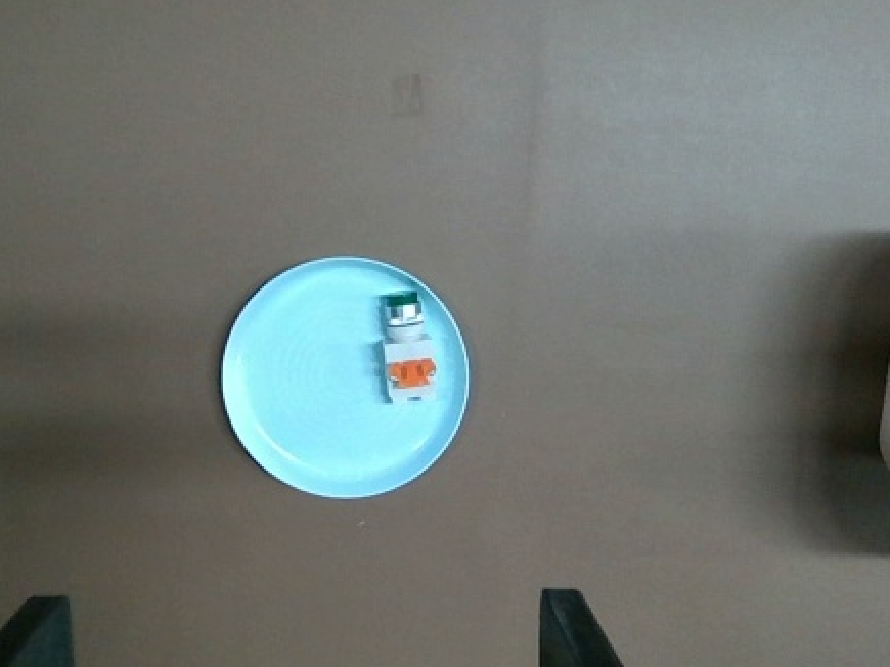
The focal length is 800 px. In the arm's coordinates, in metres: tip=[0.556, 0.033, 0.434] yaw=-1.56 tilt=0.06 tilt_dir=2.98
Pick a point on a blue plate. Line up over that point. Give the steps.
Blue plate: pixel (309, 410)
Going straight down, the gripper lands at: (353, 306)
Gap right in the image ≈ -0.035 m
Gap up in the image ≈ -0.080 m
Image right, in the arm's axes = (cos(yaw), sin(yaw)) = (cos(-1.56), sin(-1.56)) = (0.011, -1.000)
Image up, in the arm's axes = (-sin(yaw), cos(yaw)) = (1.000, 0.011)
Move = gap right × image right + gap up × image up = -0.035 × (0.011, -1.000) + (-0.080) × (1.000, 0.011) = (-0.080, 0.034) m
Target = tip + move = (0.556, 0.033) + (-0.080, 0.034) = (0.476, 0.067) m
Length of the move = √((-0.080)² + 0.034²) = 0.087 m
Lined up to begin with (within 0.02 m)? 0.087 ≥ 0.02, so no
